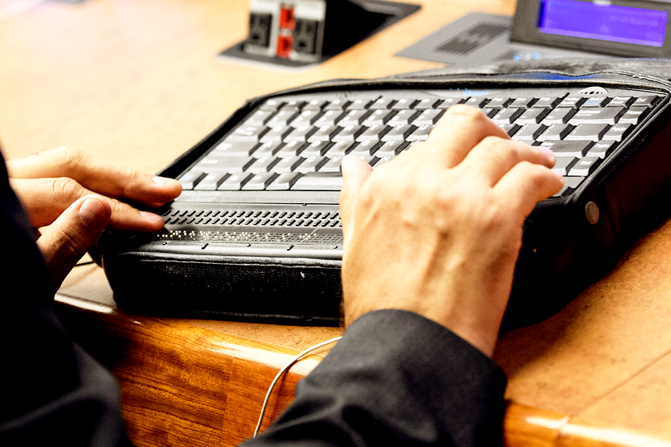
Which is the far one, the keyboard key @ (223,164) or the spot at (536,246)?
1: the keyboard key @ (223,164) 2: the spot at (536,246)
-> 1
Is the black keyboard @ (396,127) or is the spot at (124,118) the farther one from the camera?
1: the spot at (124,118) 2: the black keyboard @ (396,127)
-> 1
Along the viewing direction, how far away is the spot at (455,232)?
1: 16 centimeters 2: 47 centimeters 3: 27 centimeters 4: 9 centimeters
-> 2
Find the distance between the spot at (118,351) and the camera.
1: 110 centimeters 2: 219 centimeters 3: 55 centimeters
-> 3
Let me check the distance from the keyboard key @ (223,164) to the black keyboard @ (396,127).
1: 10 centimeters 2: 5 centimeters
-> 1
What's the spatial distance between the spot at (124,118) and the spot at (536,246)?
1: 23 centimeters 2: 72 centimeters 3: 41 centimeters
-> 3
